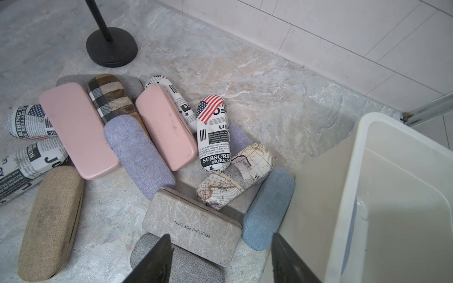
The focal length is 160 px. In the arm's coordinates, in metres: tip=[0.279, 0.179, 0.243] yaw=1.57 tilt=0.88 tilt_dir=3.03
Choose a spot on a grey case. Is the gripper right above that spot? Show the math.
Grey case: pixel (191, 228)
Going straight down, the gripper lands at: (206, 229)
Offset right in the picture ≈ -0.025 m
Offset up in the picture ≈ 0.002 m
Picture right, in the arm's axes = (cos(yaw), sin(yaw)) = (cos(1.57), sin(1.57)) = (0.001, 1.000)
Picture up, in the arm's axes = (-sin(yaw), cos(yaw)) = (-1.000, 0.001)
Move = offset right × picture right + offset up × picture up = -0.025 × (0.001, 1.000) + 0.002 × (-1.000, 0.001) = (-0.002, -0.025) m
Goal = tip + move = (0.279, 0.179) + (-0.002, -0.025) = (0.277, 0.154) m
Length of the move = √((-0.002)² + (-0.025)²) = 0.025 m
Lined up (within 0.02 m)? 0.025 ≥ 0.02, so no
